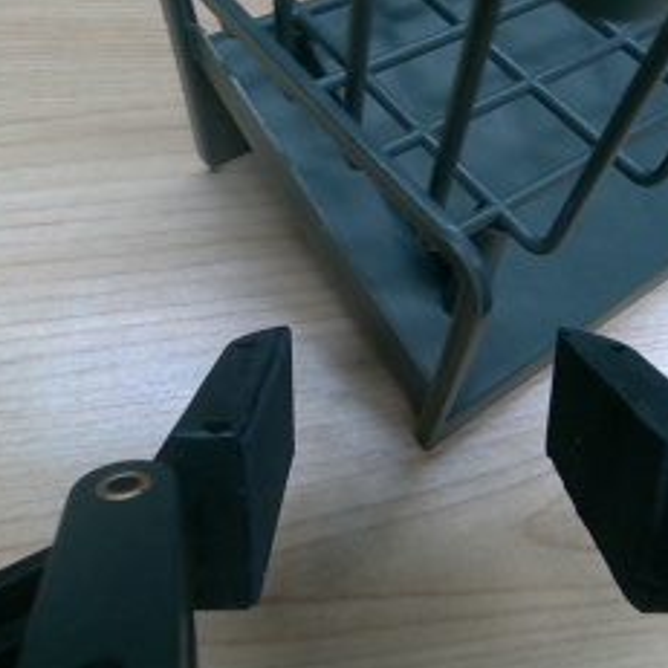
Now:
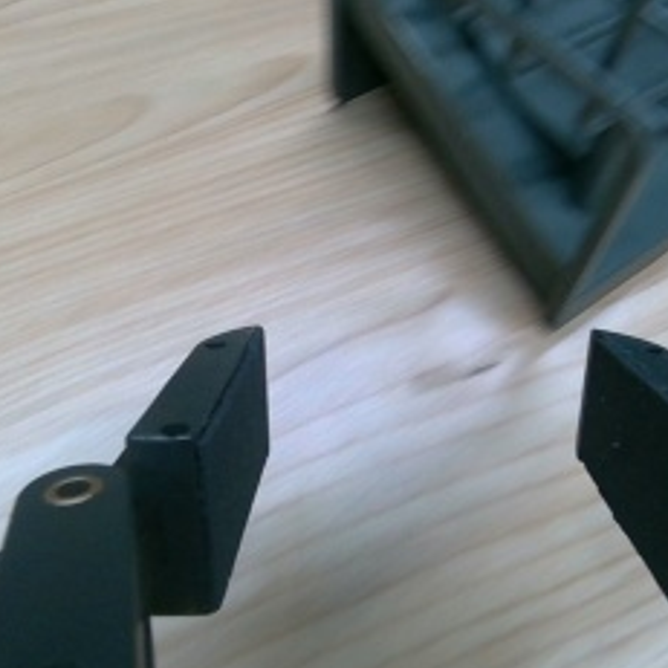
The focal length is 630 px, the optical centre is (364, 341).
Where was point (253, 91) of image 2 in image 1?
out of view
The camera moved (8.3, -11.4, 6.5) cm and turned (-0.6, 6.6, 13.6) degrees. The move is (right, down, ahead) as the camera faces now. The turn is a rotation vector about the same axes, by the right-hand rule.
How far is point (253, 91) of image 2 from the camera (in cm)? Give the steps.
In image 1: out of view, so can't triangulate
Estimated depth ≈ 18.5 cm
